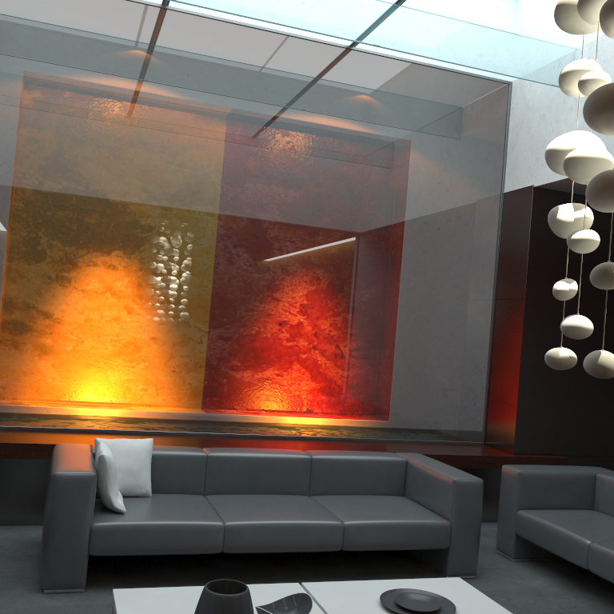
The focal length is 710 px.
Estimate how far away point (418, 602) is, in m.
3.691
